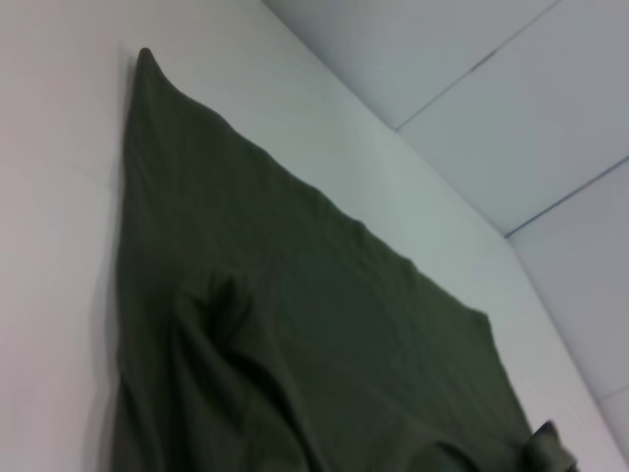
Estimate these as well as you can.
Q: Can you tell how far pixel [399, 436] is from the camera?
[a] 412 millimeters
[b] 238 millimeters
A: [a]
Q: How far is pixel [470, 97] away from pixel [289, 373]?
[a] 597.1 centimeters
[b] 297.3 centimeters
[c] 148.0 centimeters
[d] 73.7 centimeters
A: [d]
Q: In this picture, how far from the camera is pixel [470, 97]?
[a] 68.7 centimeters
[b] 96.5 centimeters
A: [b]
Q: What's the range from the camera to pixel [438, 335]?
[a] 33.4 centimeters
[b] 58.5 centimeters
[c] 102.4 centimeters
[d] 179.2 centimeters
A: [b]
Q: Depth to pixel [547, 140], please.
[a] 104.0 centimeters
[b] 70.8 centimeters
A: [a]
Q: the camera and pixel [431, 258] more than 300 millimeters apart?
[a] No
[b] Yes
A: [b]
